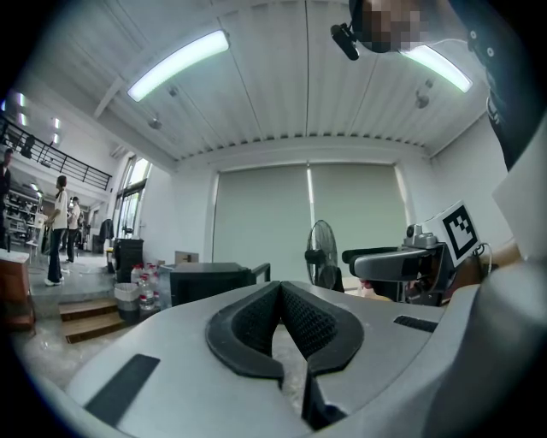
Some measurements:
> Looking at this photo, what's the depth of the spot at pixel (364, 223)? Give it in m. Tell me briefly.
Around 1.84 metres.
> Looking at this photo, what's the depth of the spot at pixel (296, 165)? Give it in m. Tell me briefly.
Around 2.18 metres.
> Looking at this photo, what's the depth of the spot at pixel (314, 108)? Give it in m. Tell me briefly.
Around 1.39 metres.
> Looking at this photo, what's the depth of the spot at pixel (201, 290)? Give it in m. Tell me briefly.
Around 0.52 metres.
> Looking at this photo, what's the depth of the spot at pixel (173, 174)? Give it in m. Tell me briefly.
Around 2.40 metres.
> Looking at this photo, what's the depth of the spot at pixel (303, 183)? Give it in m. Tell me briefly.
Around 2.11 metres.
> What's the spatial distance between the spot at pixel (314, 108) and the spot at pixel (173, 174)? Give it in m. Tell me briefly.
Best guess: 3.03 metres.
